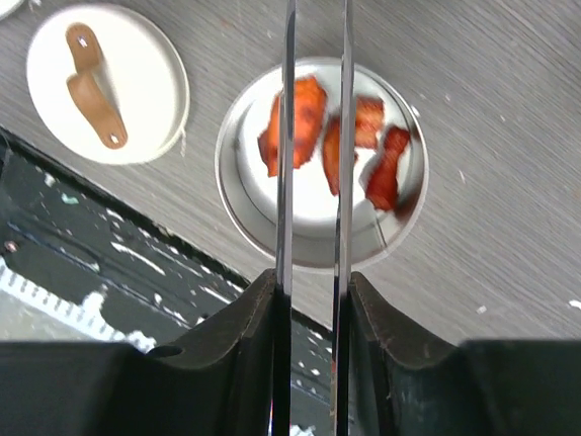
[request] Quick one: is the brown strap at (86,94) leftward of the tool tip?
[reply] yep
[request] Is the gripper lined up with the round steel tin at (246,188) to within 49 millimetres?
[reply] nope
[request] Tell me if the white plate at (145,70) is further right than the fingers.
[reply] nope
